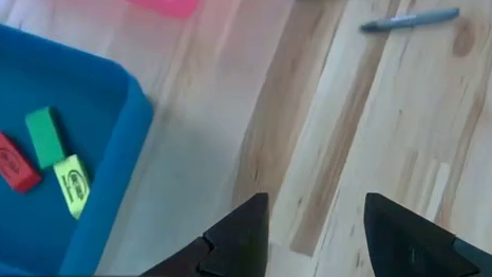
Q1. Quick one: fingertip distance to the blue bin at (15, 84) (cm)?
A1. 30.6 centimetres

